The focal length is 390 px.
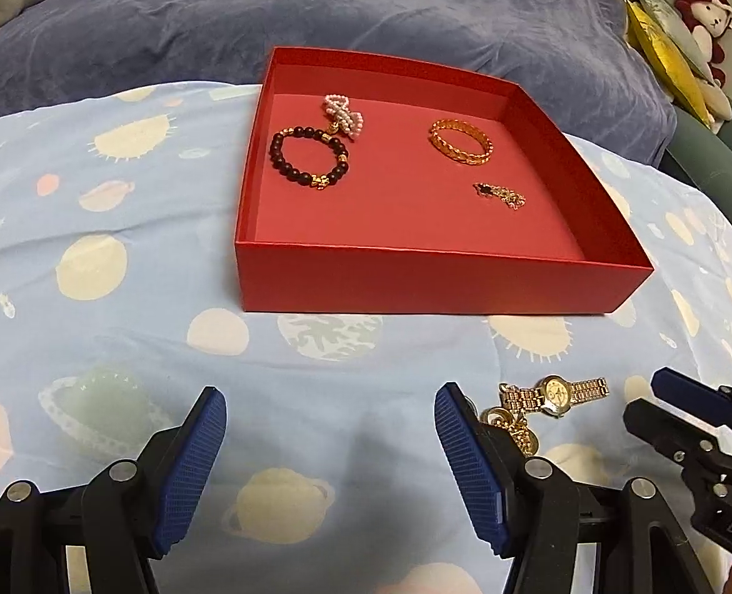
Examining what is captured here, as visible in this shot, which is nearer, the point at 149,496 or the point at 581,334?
the point at 149,496

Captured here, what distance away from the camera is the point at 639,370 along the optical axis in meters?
0.22

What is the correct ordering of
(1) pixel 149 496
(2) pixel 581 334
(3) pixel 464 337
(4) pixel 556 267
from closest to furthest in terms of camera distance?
(1) pixel 149 496
(4) pixel 556 267
(3) pixel 464 337
(2) pixel 581 334

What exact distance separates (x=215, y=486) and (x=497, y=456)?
0.11 metres

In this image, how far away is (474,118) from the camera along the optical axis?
1.151ft

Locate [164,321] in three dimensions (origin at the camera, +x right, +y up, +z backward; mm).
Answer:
(-97, -12, -169)

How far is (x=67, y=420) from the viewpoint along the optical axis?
12.8 cm

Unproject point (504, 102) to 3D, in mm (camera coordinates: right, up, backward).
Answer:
(145, 196, -341)

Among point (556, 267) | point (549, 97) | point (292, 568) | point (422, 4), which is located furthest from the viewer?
point (549, 97)

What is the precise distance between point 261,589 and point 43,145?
352 millimetres

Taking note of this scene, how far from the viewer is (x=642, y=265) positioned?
20.2 cm

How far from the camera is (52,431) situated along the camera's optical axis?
0.12m

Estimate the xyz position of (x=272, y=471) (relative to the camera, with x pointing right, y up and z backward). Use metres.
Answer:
(-0.037, -0.071, -0.142)

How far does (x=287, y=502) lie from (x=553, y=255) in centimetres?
23.2

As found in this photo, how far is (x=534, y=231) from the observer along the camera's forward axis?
267mm

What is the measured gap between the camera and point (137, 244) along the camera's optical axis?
190 mm

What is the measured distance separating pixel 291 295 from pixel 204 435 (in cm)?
9.1

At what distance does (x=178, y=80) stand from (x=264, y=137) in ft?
1.88

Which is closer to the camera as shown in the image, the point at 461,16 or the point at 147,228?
the point at 147,228

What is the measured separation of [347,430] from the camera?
0.524 feet

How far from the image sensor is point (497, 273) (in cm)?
17.8

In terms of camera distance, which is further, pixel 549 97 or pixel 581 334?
pixel 549 97

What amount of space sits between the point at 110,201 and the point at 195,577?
8.53 inches
